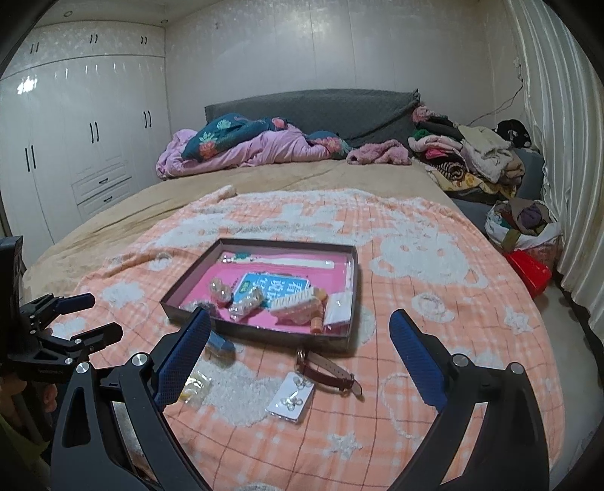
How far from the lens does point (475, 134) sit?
126.0 cm

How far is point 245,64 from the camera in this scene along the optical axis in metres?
1.860

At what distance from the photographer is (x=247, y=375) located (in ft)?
0.870

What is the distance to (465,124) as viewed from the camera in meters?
1.552

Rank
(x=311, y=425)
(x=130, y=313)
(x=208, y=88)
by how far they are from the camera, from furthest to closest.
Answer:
1. (x=208, y=88)
2. (x=130, y=313)
3. (x=311, y=425)

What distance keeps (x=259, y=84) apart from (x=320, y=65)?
66.7 centimetres

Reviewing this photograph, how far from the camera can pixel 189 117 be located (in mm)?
2304

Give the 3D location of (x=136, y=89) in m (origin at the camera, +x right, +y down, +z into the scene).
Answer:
(-1.906, -1.850, 1.695)

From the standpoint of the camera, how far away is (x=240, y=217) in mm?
706

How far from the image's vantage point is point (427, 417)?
0.597 feet

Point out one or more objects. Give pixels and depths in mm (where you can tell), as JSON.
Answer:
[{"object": "small blue box", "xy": [219, 343], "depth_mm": 273}, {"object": "clear earring packet", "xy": [291, 400]}, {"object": "red bin", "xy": [528, 270]}, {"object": "white wardrobe", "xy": [76, 150]}, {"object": "maroon-strapped watch", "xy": [326, 371]}]

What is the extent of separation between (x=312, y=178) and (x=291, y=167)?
0.368m

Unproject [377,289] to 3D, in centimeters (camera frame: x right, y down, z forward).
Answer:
(13.5, 7.1, 38.4)

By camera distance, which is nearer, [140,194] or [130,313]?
[130,313]

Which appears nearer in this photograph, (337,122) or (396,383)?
(396,383)

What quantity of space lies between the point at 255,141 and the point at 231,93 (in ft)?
3.900

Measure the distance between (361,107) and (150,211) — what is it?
1.856 metres

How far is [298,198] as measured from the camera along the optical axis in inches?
32.49
